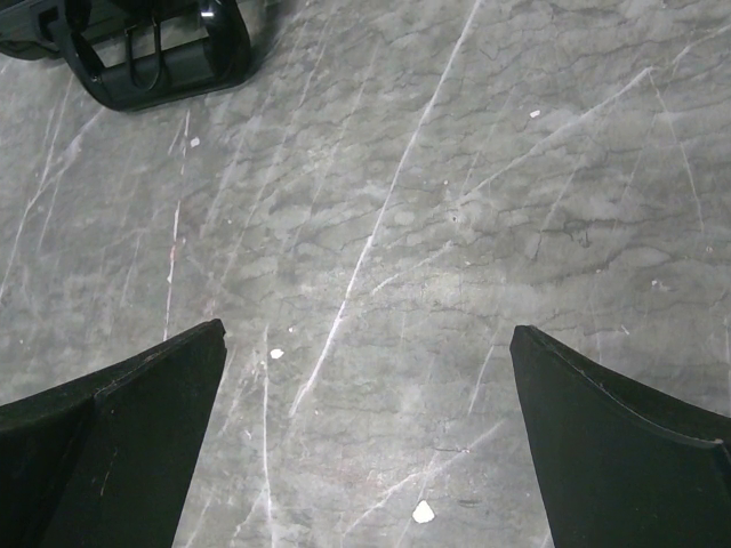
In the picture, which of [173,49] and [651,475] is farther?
[173,49]

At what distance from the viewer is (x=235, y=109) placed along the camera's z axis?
294mm

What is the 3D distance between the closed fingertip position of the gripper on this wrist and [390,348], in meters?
0.09

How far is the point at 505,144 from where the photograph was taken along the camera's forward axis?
0.22 m

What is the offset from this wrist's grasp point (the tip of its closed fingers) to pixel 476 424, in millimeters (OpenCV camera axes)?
(48, 47, 62)

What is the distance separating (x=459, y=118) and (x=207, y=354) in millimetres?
157

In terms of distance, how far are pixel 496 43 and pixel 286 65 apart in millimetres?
119

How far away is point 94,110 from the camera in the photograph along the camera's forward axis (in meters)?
0.36

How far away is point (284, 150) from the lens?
27.4 centimetres

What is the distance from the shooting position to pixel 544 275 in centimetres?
20.4

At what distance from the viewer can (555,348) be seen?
11.6cm

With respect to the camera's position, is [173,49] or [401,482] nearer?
[401,482]

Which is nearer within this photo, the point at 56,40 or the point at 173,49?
the point at 173,49

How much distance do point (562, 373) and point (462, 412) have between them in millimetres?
117

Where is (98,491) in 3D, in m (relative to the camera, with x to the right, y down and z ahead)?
(-0.046, 0.038, 0.087)

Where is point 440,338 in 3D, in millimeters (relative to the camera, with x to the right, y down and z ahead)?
(34, 29, 223)

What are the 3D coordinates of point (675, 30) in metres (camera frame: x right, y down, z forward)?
(0.123, -0.096, 0.189)

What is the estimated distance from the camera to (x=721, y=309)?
0.17 m

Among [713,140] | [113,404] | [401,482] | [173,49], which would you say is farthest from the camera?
[173,49]

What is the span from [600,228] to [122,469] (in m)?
0.18

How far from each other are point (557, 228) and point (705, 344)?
69 millimetres

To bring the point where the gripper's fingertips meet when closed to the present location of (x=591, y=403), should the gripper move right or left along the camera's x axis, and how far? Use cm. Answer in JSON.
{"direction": "right", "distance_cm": 4.2}

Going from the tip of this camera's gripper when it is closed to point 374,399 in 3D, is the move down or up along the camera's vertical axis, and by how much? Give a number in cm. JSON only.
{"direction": "down", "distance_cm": 4.1}

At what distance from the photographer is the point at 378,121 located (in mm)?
248

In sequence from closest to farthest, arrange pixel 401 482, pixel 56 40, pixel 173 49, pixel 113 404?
pixel 113 404
pixel 401 482
pixel 173 49
pixel 56 40

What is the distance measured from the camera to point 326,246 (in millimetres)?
256

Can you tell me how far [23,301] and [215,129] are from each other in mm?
211
